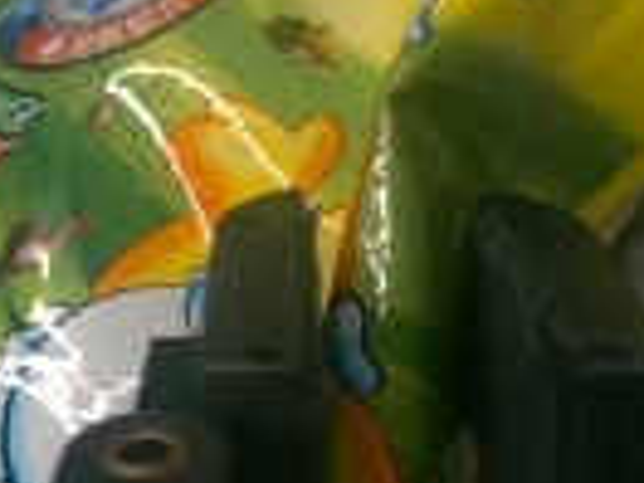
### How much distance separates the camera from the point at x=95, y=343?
approx. 9.5 cm

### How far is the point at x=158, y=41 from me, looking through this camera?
approx. 11.2 cm

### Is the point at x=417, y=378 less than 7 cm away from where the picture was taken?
no

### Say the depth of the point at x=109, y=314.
approx. 9.5 cm

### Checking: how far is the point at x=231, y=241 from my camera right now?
approx. 8.8 cm

